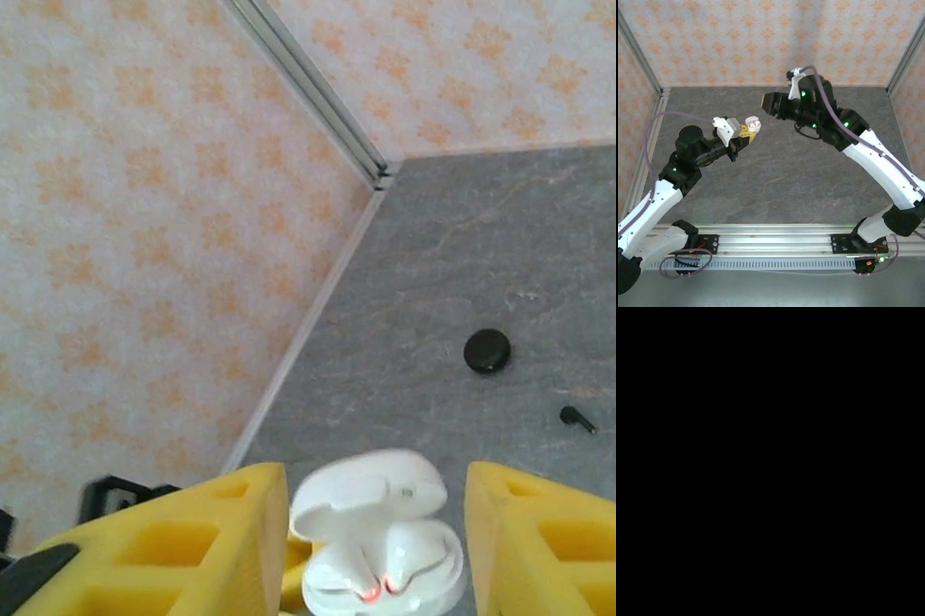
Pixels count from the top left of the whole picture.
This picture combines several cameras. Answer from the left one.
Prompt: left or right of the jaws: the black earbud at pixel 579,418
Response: Right

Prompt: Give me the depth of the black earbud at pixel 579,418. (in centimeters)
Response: 46 cm

